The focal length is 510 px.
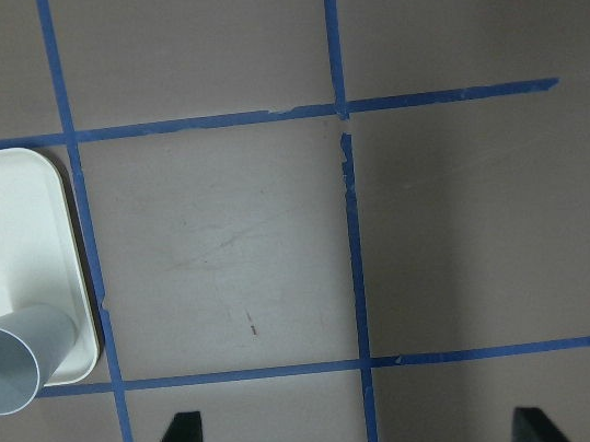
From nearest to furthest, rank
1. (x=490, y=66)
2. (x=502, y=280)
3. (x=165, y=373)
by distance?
(x=490, y=66) → (x=502, y=280) → (x=165, y=373)

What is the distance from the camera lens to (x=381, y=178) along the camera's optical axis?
45.0 centimetres

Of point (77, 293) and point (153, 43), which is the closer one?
point (153, 43)

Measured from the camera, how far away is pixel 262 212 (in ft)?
1.51

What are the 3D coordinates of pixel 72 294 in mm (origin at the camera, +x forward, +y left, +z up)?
(479, 207, -69)

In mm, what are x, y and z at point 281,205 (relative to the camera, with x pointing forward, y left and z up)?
(458, 12, 14)

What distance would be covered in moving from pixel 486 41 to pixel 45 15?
14.62 inches

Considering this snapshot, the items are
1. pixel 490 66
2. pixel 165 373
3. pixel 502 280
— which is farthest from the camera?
pixel 165 373

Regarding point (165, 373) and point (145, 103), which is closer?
point (145, 103)

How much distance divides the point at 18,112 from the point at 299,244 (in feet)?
0.89

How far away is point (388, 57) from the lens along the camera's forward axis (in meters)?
0.43

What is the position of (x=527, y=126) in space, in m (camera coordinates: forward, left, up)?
(0.436, -0.201, 0.082)

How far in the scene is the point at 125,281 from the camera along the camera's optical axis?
18.81 inches

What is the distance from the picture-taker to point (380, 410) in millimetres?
488

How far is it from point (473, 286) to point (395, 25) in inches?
9.46

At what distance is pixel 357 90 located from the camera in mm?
438

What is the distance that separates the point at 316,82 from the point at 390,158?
0.09 metres

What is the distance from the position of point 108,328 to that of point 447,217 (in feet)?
1.09

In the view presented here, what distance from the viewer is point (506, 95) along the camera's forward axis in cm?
43.2

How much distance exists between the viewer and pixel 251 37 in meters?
0.43

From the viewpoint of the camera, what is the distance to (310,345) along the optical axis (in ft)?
1.57

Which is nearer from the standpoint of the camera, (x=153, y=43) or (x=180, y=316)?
(x=153, y=43)

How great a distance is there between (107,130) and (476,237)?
34.2 cm
